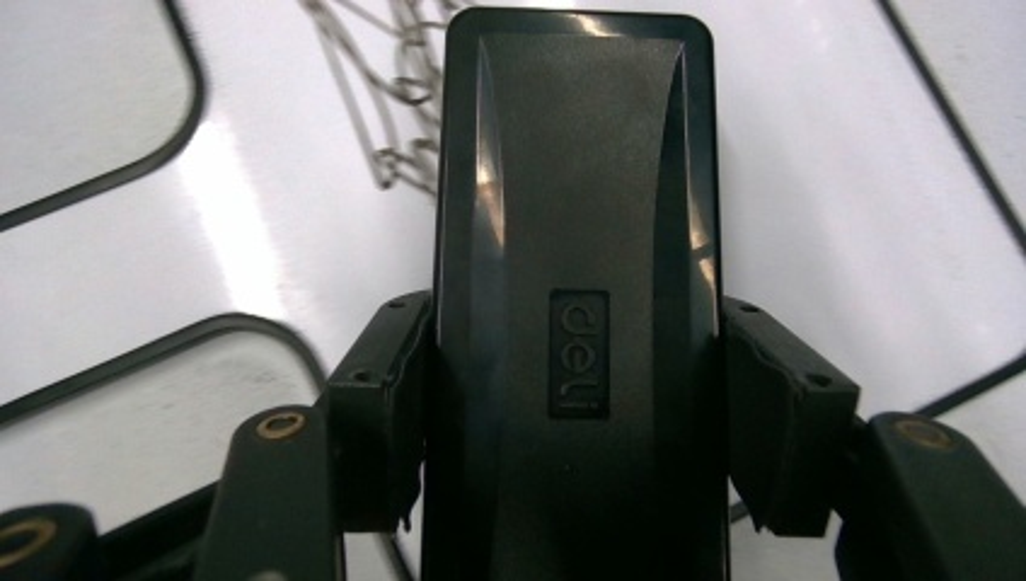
1. In the wrist camera image, which vertical direction is the small logo from the scribble? Choose down or up.
[A] up
[B] down
[B] down
2. From the camera's point of view, does the scribble need to move closer or farther to get to the small logo?
[A] farther
[B] closer
[B] closer
3. right or left: where does the small logo have to go to get to the scribble?
[A] right
[B] left
[B] left
